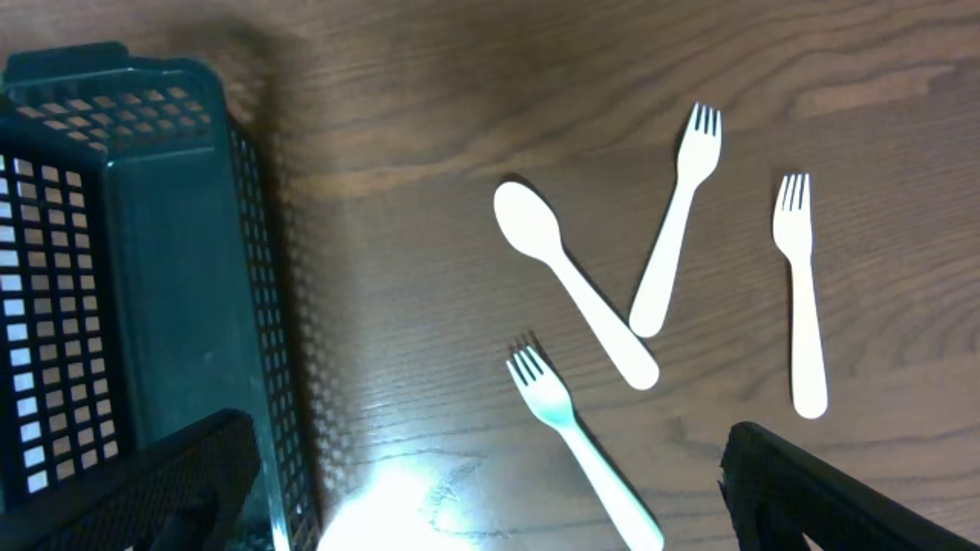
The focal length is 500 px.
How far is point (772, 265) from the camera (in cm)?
33.0
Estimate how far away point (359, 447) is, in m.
0.315
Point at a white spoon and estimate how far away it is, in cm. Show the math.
Position in the image: (525, 216)
Edge pixels: (502, 186), (643, 390)
Span in the image = √((643 − 502)² + (390 − 186)²) = 248 px
Physical span ≈ 15.9 cm
Depth = focal length × physical span / span in the image = 500 × 15.9 / 248 = 32.1 cm
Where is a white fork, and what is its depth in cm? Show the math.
Position in the image: (699, 153)
Edge pixels: (644, 335), (712, 109)
Span in the image = √((712 − 644)² + (335 − 109)²) = 236 px
Physical span ≈ 15.7 cm
Depth = focal length × physical span / span in the image = 500 × 15.7 / 236 = 33.3 cm
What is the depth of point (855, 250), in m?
0.333
